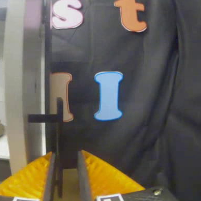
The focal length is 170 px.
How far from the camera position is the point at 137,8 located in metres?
0.813

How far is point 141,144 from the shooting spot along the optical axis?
0.982 m

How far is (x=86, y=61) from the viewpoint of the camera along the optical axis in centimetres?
83.9

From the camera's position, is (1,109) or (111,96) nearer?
(1,109)

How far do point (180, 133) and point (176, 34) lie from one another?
2.064 ft

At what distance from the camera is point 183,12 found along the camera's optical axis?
76.6 centimetres

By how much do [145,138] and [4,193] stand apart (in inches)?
39.00

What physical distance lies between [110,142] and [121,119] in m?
0.163

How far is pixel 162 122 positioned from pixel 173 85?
9.95 inches

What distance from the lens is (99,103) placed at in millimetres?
896

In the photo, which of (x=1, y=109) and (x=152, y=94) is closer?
(x=1, y=109)

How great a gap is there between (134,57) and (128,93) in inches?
8.79

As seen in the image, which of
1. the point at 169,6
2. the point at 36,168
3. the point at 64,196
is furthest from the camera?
the point at 169,6

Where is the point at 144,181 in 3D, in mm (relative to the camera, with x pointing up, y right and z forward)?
(-665, 349, 1070)

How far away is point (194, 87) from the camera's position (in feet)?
2.606

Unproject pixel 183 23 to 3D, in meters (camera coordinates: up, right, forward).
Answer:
(0.474, 0.502, 0.795)

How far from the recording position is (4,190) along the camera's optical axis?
0.242 feet

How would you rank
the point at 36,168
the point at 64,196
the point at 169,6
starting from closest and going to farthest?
the point at 36,168
the point at 64,196
the point at 169,6

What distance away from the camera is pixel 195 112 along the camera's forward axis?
790 millimetres

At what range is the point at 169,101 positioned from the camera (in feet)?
3.102

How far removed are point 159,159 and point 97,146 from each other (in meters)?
0.449

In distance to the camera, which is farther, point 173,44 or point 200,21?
point 173,44

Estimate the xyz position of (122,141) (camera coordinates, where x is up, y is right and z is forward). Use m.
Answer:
(-0.269, 0.137, 0.957)
